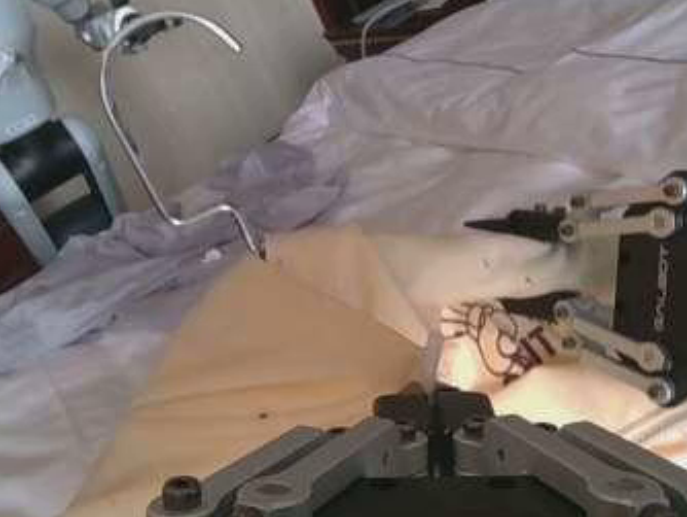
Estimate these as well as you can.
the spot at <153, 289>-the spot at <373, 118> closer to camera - The spot at <153, 289>
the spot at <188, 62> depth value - 3.53 m
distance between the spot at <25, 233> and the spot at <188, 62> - 1.68 m
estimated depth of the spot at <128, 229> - 1.33 m
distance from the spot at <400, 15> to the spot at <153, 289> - 1.44 m
